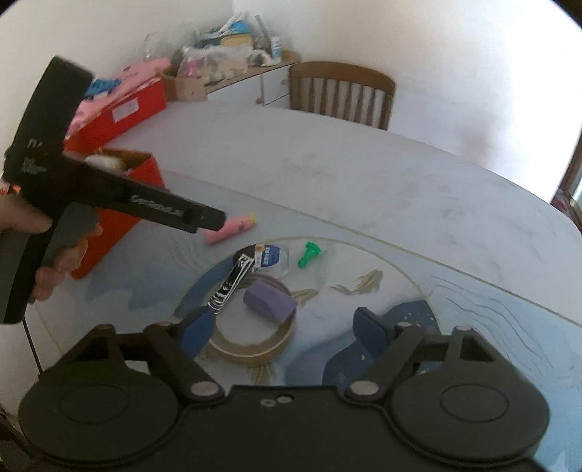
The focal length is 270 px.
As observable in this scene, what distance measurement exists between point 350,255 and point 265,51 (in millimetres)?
1049

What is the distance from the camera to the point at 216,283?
25.1cm

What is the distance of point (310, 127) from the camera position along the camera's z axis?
1.576 ft

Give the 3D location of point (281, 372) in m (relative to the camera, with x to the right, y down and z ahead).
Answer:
(-0.004, 0.096, 0.192)

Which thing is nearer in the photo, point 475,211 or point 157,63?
point 475,211

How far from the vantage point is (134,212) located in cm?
14.1

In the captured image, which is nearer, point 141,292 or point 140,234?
point 141,292

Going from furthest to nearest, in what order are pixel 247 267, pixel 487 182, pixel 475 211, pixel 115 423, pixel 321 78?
pixel 321 78 → pixel 487 182 → pixel 475 211 → pixel 247 267 → pixel 115 423

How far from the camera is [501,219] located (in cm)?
30.2

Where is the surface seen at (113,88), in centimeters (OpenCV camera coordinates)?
(-42.1, -39.0, 47.1)

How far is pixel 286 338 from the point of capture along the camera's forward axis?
0.617 ft

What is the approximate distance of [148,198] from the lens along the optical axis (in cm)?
14.5

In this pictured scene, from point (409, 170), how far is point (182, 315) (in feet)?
1.210

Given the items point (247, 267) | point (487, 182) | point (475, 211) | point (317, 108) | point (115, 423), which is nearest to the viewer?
point (115, 423)

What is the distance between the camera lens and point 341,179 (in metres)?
0.360

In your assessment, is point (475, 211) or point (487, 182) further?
point (487, 182)

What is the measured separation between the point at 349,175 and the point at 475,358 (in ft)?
1.080

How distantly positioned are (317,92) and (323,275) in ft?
3.409

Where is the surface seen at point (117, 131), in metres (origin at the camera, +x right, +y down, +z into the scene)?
(-0.429, -0.298, 0.542)

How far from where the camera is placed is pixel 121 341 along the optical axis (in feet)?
0.242

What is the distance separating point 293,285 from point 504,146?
1.137 meters

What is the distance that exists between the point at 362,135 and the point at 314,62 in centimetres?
72.9

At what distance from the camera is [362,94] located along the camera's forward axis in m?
0.932
